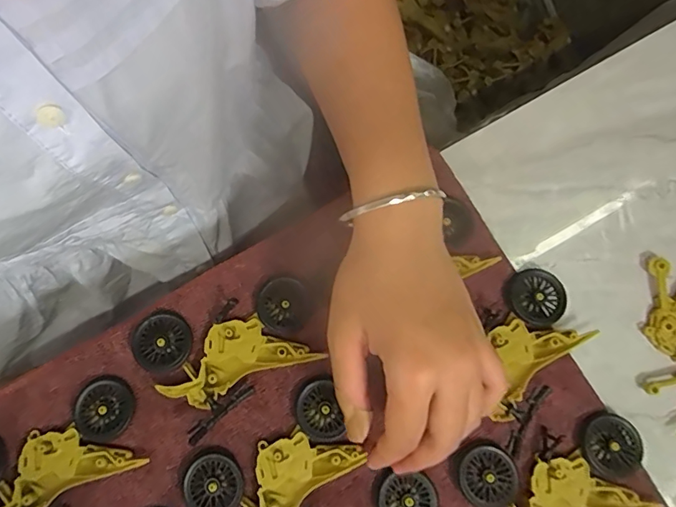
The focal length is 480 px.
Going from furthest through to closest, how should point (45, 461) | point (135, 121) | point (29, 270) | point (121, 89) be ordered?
point (29, 270) → point (45, 461) → point (135, 121) → point (121, 89)

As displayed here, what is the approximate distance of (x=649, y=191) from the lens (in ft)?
1.231

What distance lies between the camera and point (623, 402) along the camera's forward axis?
13.84 inches

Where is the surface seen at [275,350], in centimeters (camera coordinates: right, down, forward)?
(-4.2, 6.3, 31.1)

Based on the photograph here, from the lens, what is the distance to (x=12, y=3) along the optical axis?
6.11 inches

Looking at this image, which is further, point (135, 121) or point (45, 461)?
point (45, 461)

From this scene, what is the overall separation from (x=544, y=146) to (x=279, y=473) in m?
0.296

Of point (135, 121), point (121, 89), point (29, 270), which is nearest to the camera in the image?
point (121, 89)

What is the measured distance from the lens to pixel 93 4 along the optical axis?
0.552 feet

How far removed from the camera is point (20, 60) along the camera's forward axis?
0.169 m

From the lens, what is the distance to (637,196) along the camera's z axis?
0.373 m

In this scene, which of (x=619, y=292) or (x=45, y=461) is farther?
(x=619, y=292)

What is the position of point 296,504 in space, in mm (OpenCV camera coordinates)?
(-27, 155, 302)

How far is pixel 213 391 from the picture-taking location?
301mm

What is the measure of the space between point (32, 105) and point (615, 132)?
1.272ft

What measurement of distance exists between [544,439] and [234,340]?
208 millimetres

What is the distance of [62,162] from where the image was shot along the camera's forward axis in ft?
0.678

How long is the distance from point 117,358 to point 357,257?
177 millimetres

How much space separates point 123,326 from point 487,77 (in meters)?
0.687

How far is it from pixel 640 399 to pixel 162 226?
1.165ft

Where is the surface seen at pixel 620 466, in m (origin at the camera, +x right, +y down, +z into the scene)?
(0.174, 0.133, 0.331)

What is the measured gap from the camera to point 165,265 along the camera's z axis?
0.397 metres

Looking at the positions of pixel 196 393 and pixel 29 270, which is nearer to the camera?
pixel 196 393
